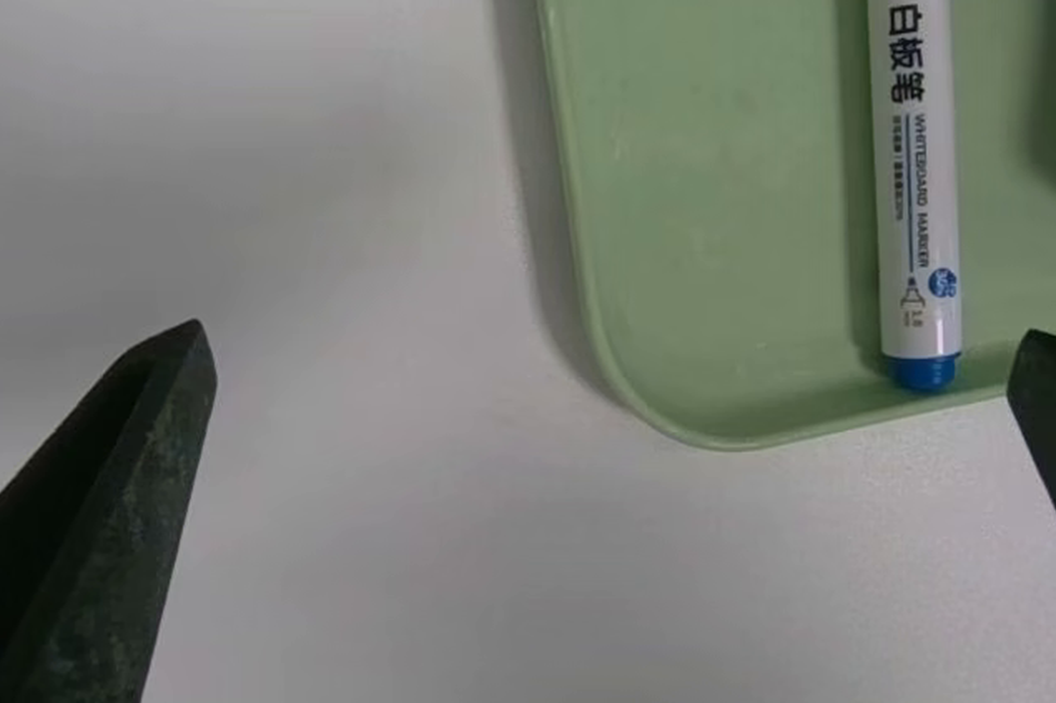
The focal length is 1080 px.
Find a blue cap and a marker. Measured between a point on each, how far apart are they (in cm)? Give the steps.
Blue cap: at (917, 373), depth ≈ 22.7 cm
Marker: at (908, 306), depth ≈ 22.3 cm
Offset in the image plane ≈ 1.4 cm
Depth offset = 22.7 - 22.3 = 0.4 cm
Distance = √(offset in the image plane² + depth offset²) = √(1.4² + 0.4²) = 1.5 cm
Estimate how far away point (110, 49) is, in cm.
19.9
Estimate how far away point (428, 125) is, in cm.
21.2
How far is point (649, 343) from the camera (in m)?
0.227
